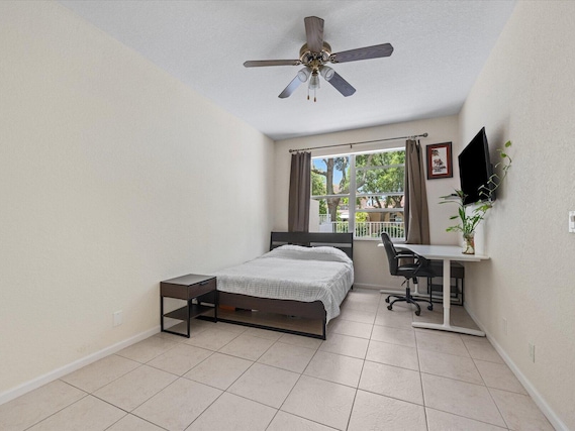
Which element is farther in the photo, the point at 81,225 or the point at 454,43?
the point at 454,43

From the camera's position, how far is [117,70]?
230 centimetres

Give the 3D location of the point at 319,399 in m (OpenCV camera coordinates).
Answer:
(0.20, 1.18, 1.70)

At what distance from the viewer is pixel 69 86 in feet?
6.43

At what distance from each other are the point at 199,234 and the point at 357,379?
2337 millimetres

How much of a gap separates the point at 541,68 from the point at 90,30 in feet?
10.7

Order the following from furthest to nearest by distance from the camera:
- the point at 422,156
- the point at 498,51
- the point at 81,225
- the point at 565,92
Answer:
the point at 422,156
the point at 498,51
the point at 81,225
the point at 565,92

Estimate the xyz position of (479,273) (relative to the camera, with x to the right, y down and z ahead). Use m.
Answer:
(2.08, 0.63, 2.95)

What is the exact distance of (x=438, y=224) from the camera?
166 inches

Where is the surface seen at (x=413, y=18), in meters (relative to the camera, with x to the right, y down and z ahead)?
(1.00, -1.57, 2.14)

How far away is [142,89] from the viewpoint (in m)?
2.55

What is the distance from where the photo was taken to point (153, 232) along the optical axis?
104 inches

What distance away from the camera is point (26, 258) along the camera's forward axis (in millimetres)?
1707

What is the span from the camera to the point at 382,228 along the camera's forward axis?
15.4 ft

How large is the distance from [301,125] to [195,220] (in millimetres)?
2441

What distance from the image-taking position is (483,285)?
2.80 metres

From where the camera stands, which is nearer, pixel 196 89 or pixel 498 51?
pixel 498 51

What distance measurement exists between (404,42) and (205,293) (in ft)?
10.2

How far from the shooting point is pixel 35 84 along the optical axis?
1.77 meters

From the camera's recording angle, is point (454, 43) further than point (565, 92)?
Yes

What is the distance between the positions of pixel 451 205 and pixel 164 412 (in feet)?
14.3

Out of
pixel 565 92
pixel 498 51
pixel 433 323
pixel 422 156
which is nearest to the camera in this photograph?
pixel 565 92

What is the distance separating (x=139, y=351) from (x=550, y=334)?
2.95 metres
